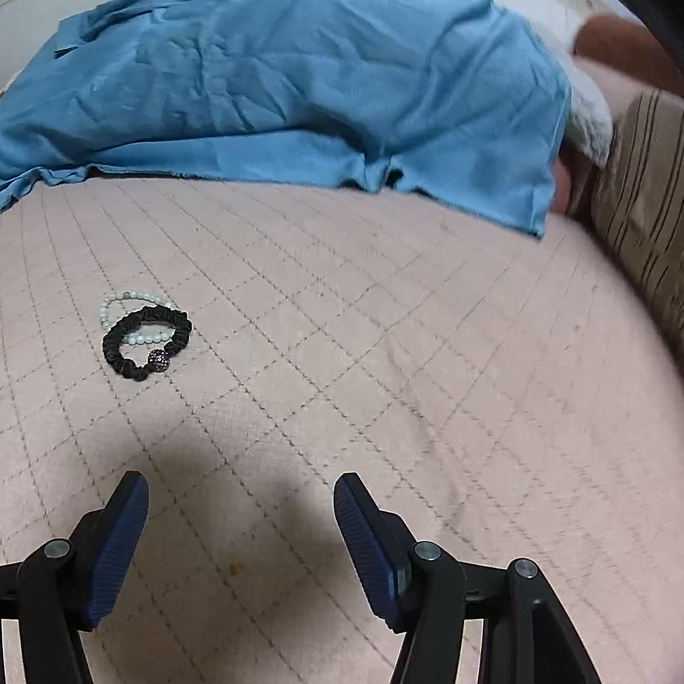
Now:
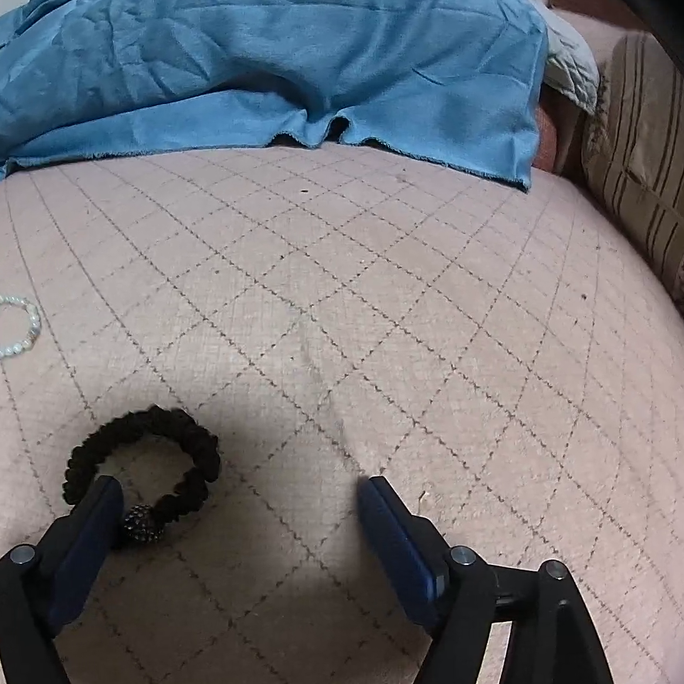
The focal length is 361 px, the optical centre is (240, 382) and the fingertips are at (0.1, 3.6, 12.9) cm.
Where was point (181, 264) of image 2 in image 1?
[293, 286]
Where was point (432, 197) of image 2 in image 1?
[467, 245]
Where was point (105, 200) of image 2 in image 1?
[211, 222]
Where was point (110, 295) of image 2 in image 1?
[239, 304]
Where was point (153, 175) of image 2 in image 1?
[247, 204]
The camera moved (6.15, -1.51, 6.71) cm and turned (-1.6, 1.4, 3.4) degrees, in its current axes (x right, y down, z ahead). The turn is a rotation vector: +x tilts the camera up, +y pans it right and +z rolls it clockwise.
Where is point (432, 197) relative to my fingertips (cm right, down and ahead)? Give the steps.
In image 1: (467, 245)
Lens distortion: noticeable, but triangulation still works here
Corrected for the turn = (467, 245) rotated by (1.6, -1.4, -3.4) degrees = (449, 222)
Parallax in y = 222 - 197 = 25 px
Pixels from centre = 222 - 382 = -160 px
Depth = (focal length * move down - pixels from centre * move ahead) / parallax = (361 * (-1.51) - (-160) * 6.71) / 25 = (-545.11 - (-1073.6)) / 25 = 528.49 / 25 = 21.1 cm
Right of the camera ≈ 14.1 cm
Down from the camera ≈ -13.6 cm
Offset = (right, down, depth) - fingertips = (14.1, -13.6, 21.1) - (0.1, 3.6, 12.9) = (14.0, -17.2, 8.2) cm
Between the fingers? no
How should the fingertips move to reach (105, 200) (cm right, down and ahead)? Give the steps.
In image 1: (211, 222)
Lens distortion: too large to triangulate
Depth by eye ≈ 24.9 cm
Right of the camera ≈ -10.8 cm
Down from the camera ≈ -14.6 cm
Offset = (right, down, depth) - fingertips = (-10.8, -14.6, 24.9) - (0.1, 3.6, 12.9) = (-10.9, -18.2, 12.0) cm
Between the fingers? no
